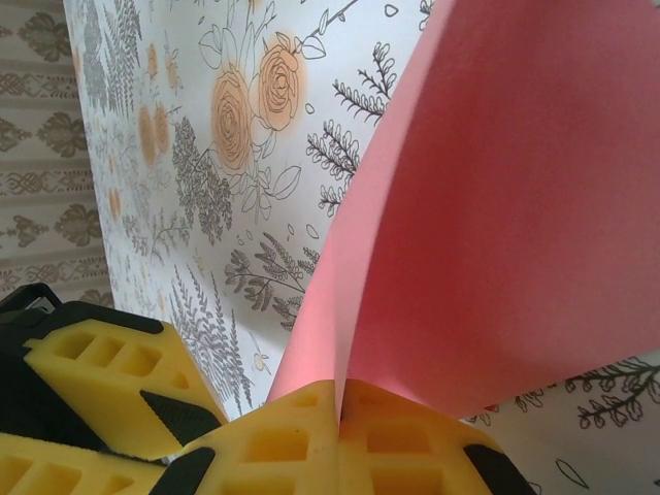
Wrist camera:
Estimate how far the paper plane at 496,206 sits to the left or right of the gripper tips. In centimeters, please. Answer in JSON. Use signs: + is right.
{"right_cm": 2.8}
